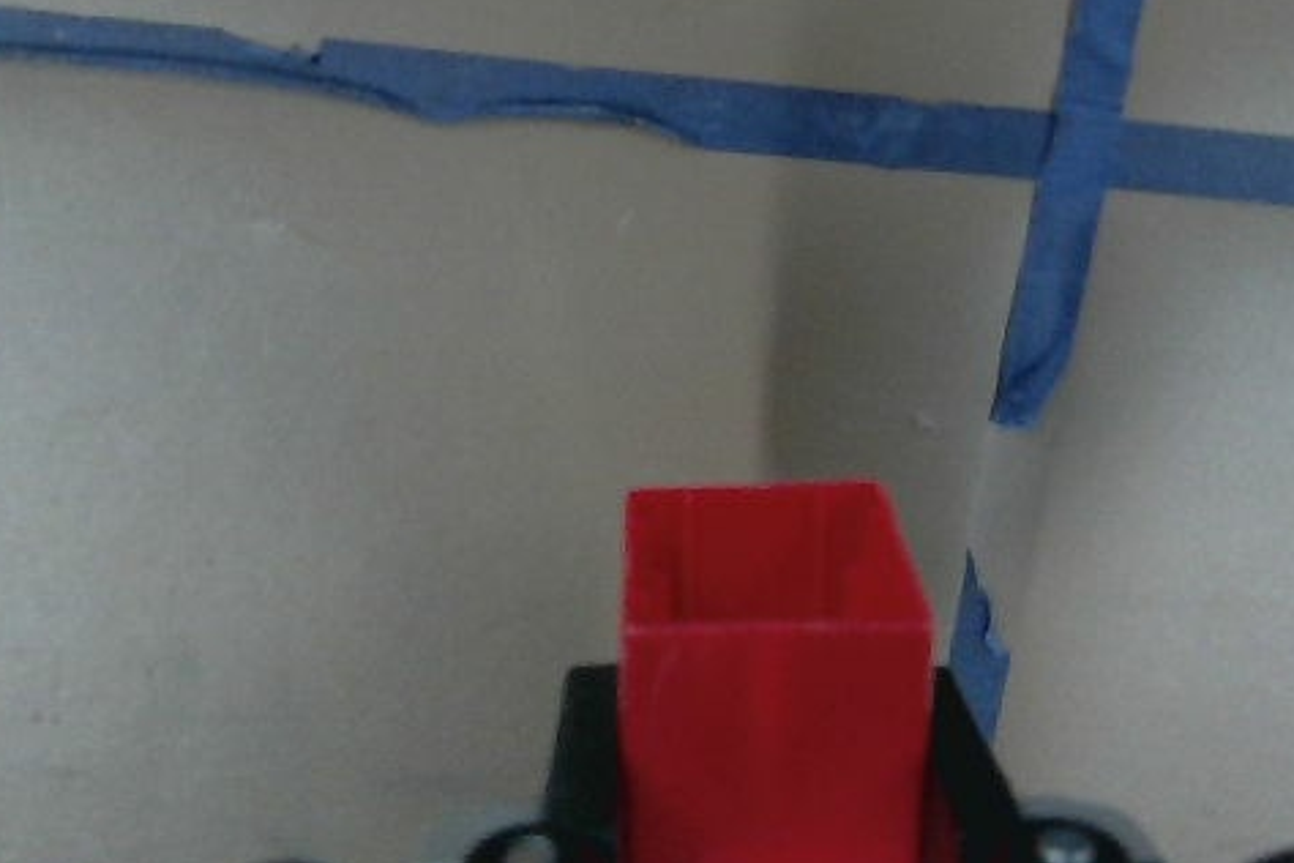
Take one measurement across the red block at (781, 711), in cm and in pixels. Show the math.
Real size ≈ 3.2 cm
Edge pixels: (621, 711), (929, 711)
Size in the image = 929 − 621 = 308 px
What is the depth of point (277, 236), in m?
0.175
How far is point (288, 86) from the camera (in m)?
0.170
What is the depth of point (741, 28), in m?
0.172
